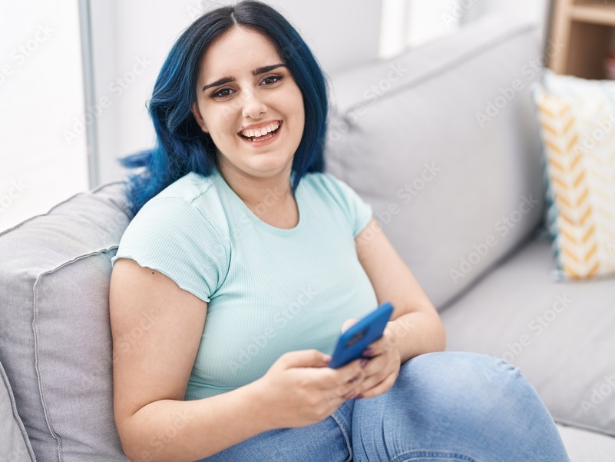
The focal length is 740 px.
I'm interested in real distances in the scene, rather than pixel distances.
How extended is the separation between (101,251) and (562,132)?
1117 millimetres

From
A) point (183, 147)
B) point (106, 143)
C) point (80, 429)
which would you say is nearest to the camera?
point (80, 429)

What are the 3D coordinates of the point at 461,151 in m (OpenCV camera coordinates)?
(0.34, -0.17, 1.60)

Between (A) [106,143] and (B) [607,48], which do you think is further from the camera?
(B) [607,48]

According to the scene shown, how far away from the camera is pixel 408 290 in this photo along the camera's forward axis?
1.24 m

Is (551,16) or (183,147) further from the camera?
(551,16)

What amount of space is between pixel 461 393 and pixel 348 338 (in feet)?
0.77

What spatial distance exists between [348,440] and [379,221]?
510 millimetres

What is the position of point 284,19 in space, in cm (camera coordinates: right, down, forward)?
(-3, -32, 110)

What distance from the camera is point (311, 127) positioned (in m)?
1.20

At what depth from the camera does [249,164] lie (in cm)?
106

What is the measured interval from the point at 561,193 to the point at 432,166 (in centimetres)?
36

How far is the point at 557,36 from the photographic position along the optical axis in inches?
100

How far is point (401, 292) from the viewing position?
1.24 meters

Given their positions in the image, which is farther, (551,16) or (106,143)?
(551,16)

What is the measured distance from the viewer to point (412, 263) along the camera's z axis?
1492 millimetres

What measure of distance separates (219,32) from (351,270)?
0.41 metres

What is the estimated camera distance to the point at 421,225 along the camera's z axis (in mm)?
1501

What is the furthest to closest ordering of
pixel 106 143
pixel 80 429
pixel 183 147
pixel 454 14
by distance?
pixel 454 14 → pixel 106 143 → pixel 183 147 → pixel 80 429

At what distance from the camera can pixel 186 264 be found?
965mm

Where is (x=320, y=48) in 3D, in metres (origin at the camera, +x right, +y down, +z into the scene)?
(0.03, -0.43, 1.75)

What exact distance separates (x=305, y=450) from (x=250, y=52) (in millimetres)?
565

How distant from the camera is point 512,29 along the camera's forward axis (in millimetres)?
1961
